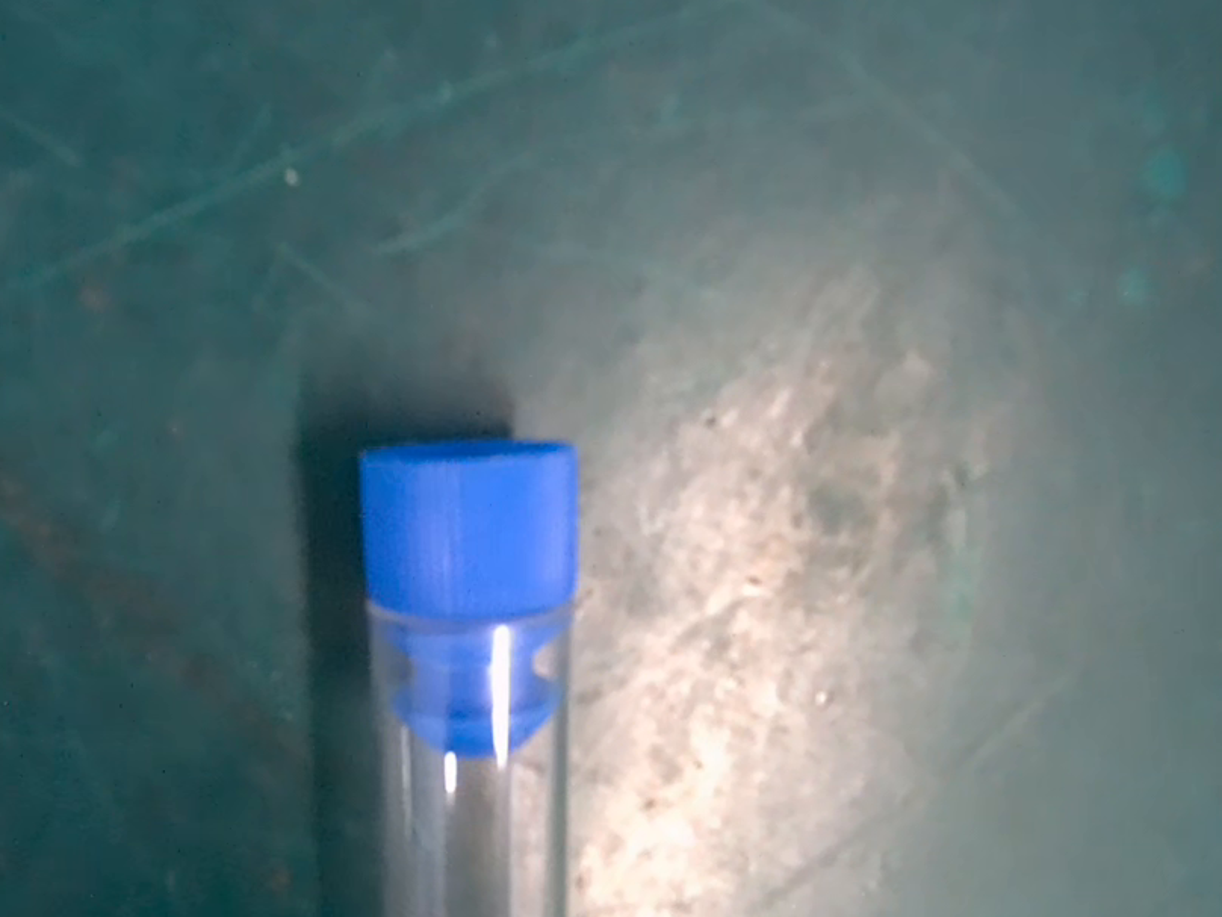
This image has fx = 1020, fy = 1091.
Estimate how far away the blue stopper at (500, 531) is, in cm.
7.6
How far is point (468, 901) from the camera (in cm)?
8.2
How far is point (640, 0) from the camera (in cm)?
7.3
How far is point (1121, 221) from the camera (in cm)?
8.3
